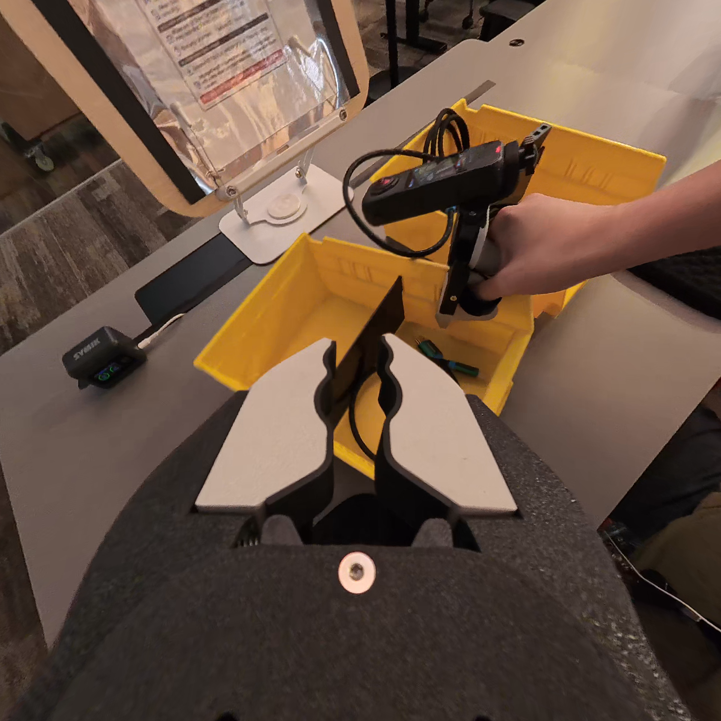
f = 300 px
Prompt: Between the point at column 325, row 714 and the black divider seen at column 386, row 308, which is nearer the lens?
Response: point at column 325, row 714

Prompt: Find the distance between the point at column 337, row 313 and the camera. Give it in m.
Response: 0.446

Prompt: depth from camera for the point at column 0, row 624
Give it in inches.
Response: 40.8

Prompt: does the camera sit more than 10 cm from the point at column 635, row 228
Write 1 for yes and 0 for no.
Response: 1

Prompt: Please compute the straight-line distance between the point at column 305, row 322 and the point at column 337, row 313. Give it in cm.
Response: 4.9

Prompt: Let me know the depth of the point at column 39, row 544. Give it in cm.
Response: 37.5

